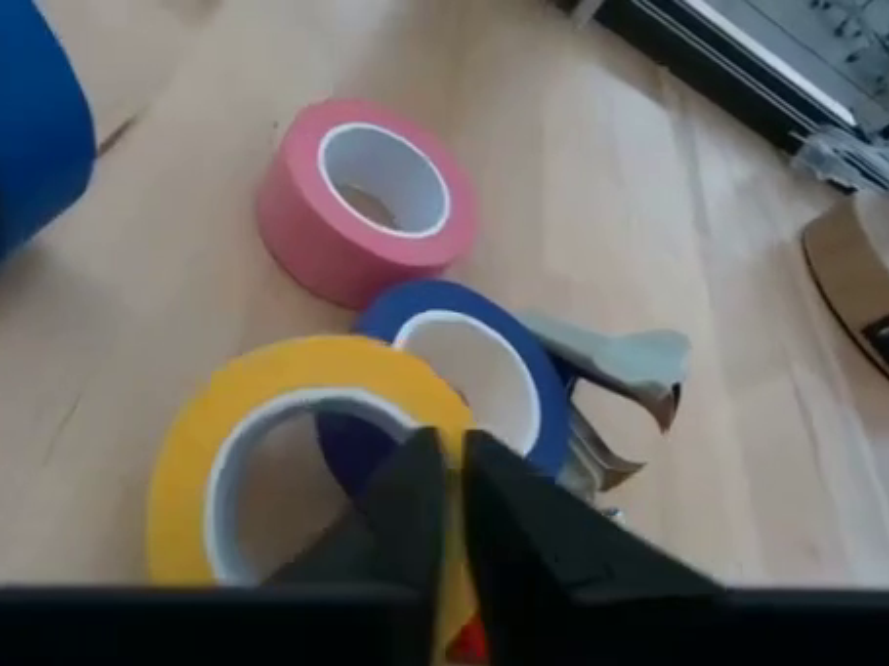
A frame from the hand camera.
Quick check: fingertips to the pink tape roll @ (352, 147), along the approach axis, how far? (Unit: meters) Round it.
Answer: approximately 0.10 m
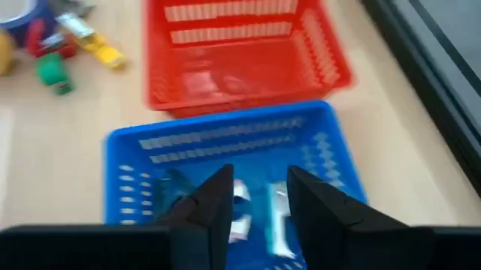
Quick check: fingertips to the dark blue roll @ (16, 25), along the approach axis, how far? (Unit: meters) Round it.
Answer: approximately 0.15 m
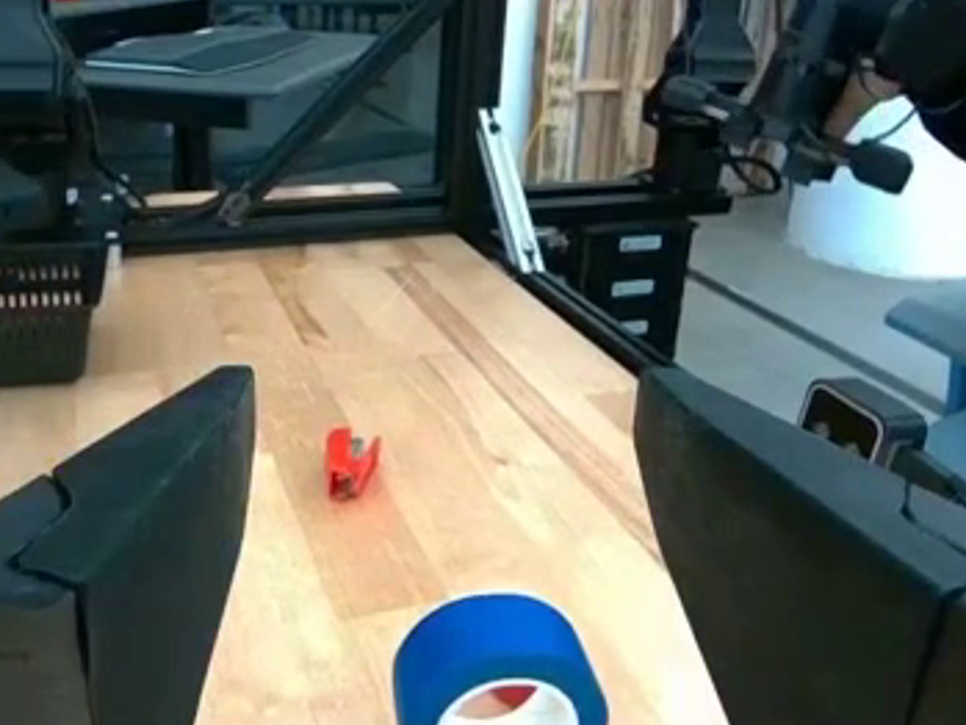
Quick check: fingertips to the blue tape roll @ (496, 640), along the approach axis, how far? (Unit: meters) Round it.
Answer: approximately 0.11 m
